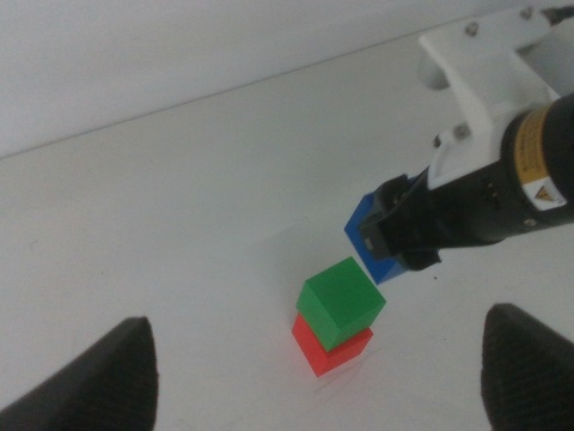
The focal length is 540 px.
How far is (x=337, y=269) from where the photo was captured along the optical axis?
17.08 inches

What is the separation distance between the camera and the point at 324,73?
0.751m

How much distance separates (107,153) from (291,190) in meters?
0.221

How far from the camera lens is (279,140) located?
2.263ft

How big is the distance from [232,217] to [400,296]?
20.4 cm

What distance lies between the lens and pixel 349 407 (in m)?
0.494

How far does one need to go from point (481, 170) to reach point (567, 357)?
0.599ft

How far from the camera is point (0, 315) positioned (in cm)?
52.3

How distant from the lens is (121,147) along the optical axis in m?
0.659

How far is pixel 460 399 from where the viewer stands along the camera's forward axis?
1.661 ft

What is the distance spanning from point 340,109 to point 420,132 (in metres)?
0.112

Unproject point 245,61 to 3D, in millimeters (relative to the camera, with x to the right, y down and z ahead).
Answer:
(-50, -186, 658)

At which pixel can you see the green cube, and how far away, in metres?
(341,302), 0.420 metres

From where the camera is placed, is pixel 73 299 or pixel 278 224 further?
pixel 278 224

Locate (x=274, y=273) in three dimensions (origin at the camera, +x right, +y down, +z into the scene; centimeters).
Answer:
(-1.3, 6.2, 57.3)

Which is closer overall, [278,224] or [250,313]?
[250,313]

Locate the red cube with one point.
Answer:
[319,356]

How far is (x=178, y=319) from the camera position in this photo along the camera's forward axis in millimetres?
535

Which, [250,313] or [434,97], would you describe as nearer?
[250,313]

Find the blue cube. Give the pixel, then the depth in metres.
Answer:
(361, 225), 0.349 metres
